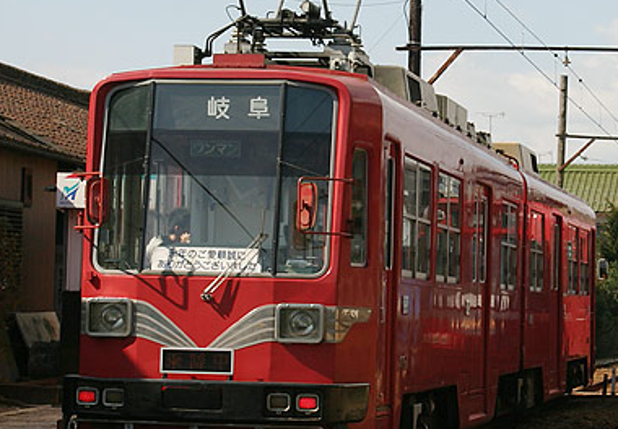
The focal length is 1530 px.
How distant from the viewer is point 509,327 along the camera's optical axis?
1728 centimetres

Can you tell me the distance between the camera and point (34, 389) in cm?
1795

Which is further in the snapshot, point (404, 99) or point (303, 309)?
point (404, 99)

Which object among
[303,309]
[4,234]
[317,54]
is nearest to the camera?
[303,309]

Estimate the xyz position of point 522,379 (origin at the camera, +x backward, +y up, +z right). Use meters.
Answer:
(-18.68, -2.02, 2.61)

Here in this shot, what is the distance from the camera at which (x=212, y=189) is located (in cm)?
1105

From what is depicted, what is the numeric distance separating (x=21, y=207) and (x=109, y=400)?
425 inches

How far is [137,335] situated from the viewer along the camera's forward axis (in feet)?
36.4

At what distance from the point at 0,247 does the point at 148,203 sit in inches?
271

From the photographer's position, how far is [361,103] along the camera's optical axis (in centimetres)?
1123

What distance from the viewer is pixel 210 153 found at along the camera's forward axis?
437 inches

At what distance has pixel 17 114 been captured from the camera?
2481 cm

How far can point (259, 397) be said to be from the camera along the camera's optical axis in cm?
1066

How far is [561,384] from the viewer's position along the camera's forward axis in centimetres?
2143

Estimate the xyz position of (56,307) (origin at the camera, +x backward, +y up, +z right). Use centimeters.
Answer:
(-2242, -135, -366)

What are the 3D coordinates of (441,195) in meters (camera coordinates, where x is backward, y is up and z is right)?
(-13.74, 0.17, 1.19)

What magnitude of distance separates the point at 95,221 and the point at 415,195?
2912mm

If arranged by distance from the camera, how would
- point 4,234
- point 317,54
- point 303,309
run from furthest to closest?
1. point 4,234
2. point 317,54
3. point 303,309

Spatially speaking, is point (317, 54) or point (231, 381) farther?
point (317, 54)

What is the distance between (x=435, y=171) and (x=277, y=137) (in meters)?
2.72

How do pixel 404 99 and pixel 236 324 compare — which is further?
pixel 404 99

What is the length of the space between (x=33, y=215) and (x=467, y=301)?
8.92 meters

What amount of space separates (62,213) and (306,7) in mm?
10509
